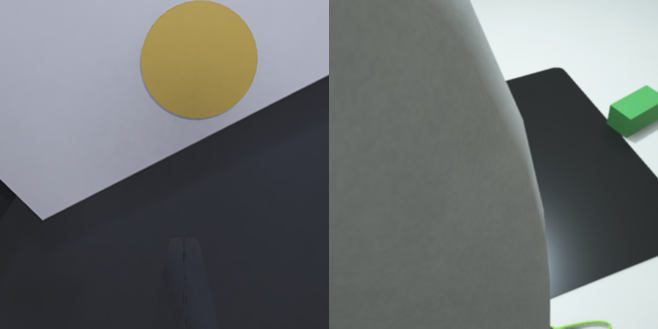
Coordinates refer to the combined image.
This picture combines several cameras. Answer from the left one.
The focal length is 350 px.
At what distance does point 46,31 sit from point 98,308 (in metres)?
1.39

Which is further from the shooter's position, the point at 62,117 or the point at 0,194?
the point at 0,194

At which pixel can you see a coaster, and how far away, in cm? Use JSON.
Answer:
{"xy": [199, 59], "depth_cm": 26.5}

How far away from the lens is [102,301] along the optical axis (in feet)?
4.71

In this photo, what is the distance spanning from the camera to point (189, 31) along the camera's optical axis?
25.5cm

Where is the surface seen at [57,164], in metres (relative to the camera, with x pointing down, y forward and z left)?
(0.000, 0.324, 0.096)

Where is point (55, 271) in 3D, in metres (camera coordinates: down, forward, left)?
(0.402, 1.352, 0.409)

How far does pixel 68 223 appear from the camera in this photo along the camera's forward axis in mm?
1224

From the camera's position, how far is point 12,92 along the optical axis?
290 mm

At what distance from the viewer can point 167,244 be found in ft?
4.14

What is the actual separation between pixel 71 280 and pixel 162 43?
4.207 ft

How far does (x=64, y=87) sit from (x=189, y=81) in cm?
9.9

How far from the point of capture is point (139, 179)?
111.8cm

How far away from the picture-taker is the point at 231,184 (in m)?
1.12

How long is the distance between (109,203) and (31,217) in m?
0.27

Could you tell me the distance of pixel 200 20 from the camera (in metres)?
0.25
